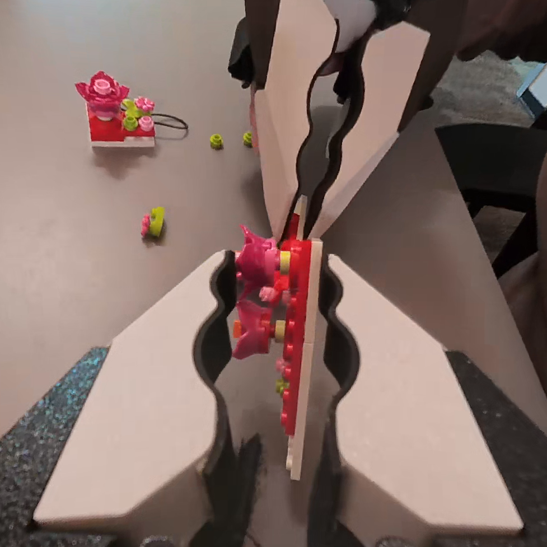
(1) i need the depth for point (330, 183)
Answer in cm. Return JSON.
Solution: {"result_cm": 20.1}
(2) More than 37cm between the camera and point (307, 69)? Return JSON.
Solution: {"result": false}
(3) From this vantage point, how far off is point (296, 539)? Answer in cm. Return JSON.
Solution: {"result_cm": 15.1}
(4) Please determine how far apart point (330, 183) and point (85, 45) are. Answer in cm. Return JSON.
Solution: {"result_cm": 19.6}
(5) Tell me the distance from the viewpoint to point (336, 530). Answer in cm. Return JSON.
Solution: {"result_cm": 15.5}
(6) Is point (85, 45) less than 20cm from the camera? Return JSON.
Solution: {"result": false}
